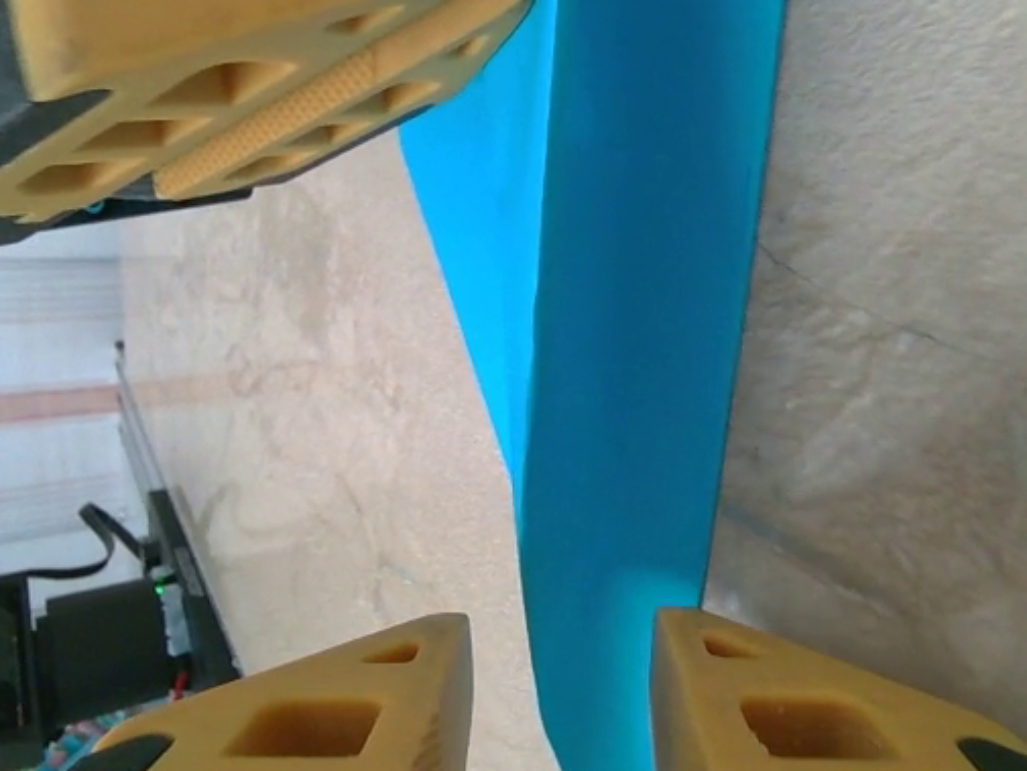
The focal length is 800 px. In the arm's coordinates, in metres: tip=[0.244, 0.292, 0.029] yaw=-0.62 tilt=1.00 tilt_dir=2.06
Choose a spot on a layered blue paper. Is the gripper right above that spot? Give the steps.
Layered blue paper: at (588, 184)
Spot straight below the gripper: (591, 638)
Error right in the picture ~ 0.006 m
Error up in the picture ~ 0.052 m
Picture right, in the arm's axes = (cos(yaw), sin(yaw)) = (cos(-0.62), sin(-0.62)) = (0.814, -0.581)
Picture up, in the arm's axes = (-sin(yaw), cos(yaw)) = (0.581, 0.814)
Move = error right * picture right + error up * picture up = 0.006 * (0.814, -0.581) + 0.052 * (0.581, 0.814) = (0.035, 0.039) m
Target = tip + move = (0.244, 0.292) + (0.035, 0.039) = (0.279, 0.331) m
Length of the move = sqrt(0.035**2 + 0.039**2) = 0.052 m
Lined up (within 0.02 m)? 0.052 >= 0.02, so no
